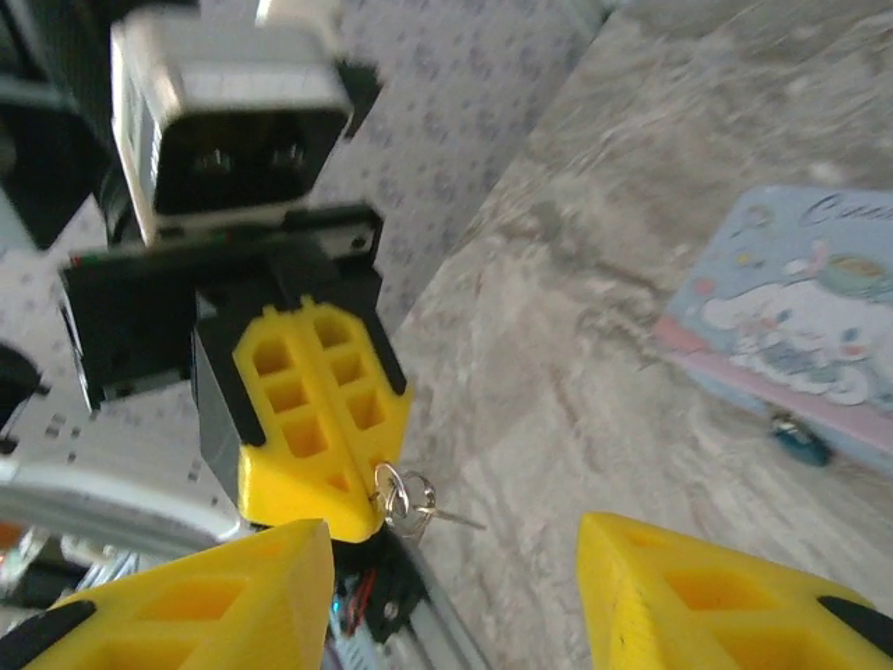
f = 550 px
Q: Quick one: lateral offset from the jaws to the padlock?
A: right: 19.7 cm
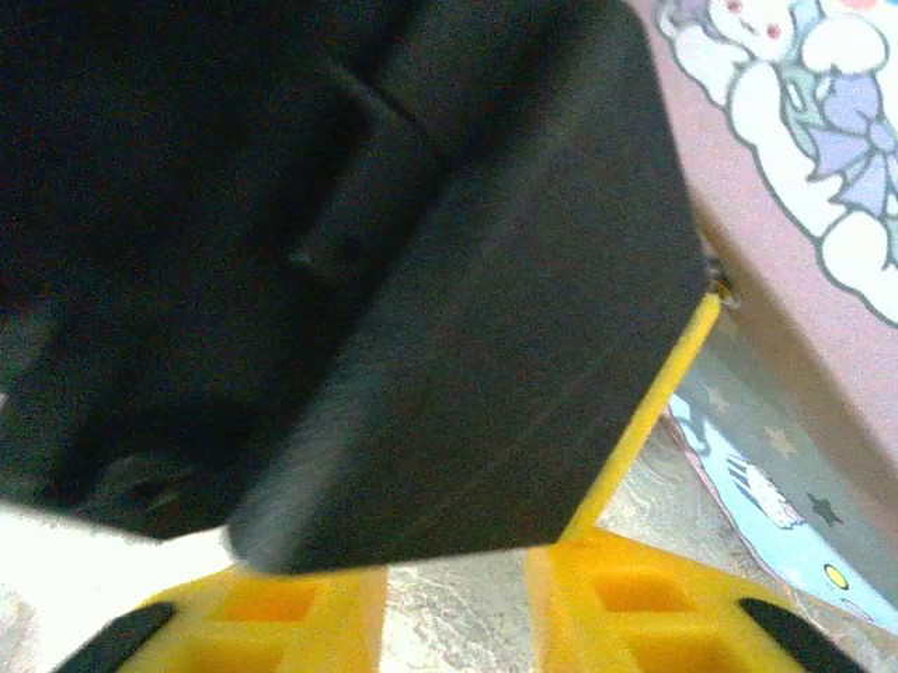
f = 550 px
Q: Quick one: lateral offset from the jaws to the big black housing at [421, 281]?
A: left: 0.4 cm
